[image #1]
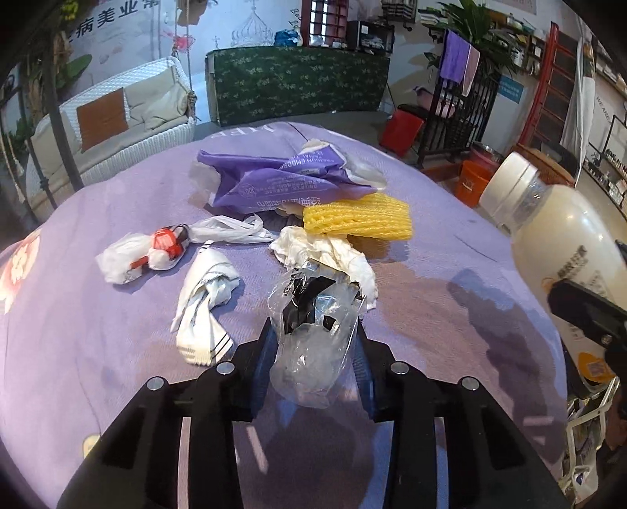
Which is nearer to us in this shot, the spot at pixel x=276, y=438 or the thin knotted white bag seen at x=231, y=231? In the depth comparison of the spot at pixel x=276, y=438 and the thin knotted white bag seen at x=231, y=231, the closer one is the spot at pixel x=276, y=438.
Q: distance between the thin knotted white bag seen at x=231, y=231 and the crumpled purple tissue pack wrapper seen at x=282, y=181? The crumpled purple tissue pack wrapper seen at x=282, y=181 lies at a distance from the thin knotted white bag seen at x=231, y=231 of about 0.067 metres.
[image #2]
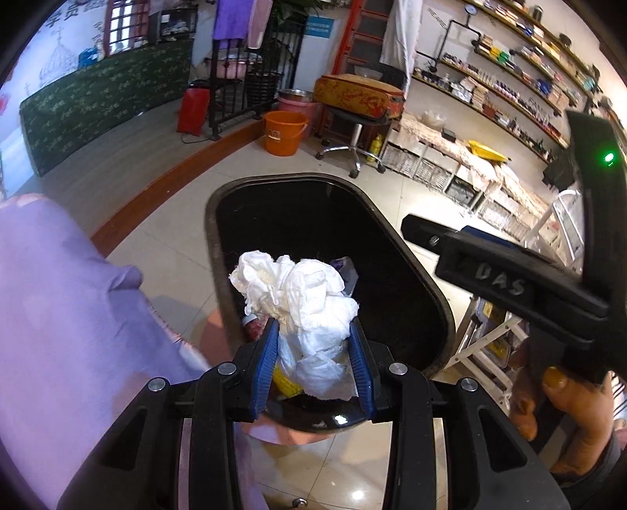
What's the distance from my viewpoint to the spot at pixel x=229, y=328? The range from the camera to the spot at pixel x=229, y=328 is 0.169 metres.
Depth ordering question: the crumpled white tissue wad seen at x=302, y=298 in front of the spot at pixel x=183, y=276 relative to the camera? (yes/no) yes
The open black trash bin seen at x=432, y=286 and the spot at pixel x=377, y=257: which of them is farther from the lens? Looking at the open black trash bin seen at x=432, y=286 and the spot at pixel x=377, y=257, the one further back is the spot at pixel x=377, y=257.
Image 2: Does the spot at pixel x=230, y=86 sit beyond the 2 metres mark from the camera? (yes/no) no
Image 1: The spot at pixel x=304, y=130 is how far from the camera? The camera depth at the spot at pixel x=304, y=130 is 0.325 metres.
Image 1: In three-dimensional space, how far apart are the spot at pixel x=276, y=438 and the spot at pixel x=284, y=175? The segment joining the spot at pixel x=276, y=438 and the spot at pixel x=284, y=175 has a length of 0.184 metres.
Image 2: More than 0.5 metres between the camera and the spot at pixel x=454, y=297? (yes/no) yes
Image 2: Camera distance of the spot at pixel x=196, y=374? Looking through the camera, the spot at pixel x=196, y=374 is about 0.176 metres away.
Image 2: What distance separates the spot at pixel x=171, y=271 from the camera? The z-distance from the camera to the spot at pixel x=171, y=271 is 0.847 metres.
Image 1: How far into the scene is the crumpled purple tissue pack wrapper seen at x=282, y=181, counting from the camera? From the look of it, the crumpled purple tissue pack wrapper seen at x=282, y=181 is 0.182 metres from the camera.
